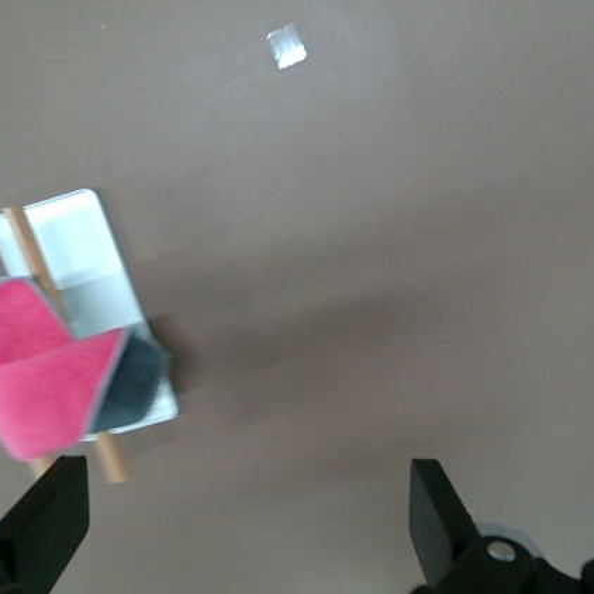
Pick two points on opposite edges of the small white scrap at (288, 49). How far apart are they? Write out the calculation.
Real size ≈ 3.3 cm
Edge pixels: (280, 29), (294, 64)
Size in pixels = √((294 - 280)² + (64 - 29)²) = 38 px
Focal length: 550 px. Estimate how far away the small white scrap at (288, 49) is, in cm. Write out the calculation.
Distance = focal length · real size / size in pixels = 550 · 3.3 / 38 = 47.8 cm
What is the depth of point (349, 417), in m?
0.555
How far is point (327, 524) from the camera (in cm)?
58.0
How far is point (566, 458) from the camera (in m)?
0.562
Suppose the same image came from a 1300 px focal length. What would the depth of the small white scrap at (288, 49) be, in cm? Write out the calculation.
Distance = focal length · real size / size in pixels = 1300 · 3.3 / 38 = 112.9 cm
